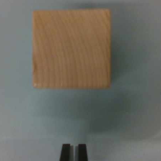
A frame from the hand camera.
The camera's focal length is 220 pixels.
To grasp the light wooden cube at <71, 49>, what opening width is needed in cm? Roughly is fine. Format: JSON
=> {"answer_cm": 4}
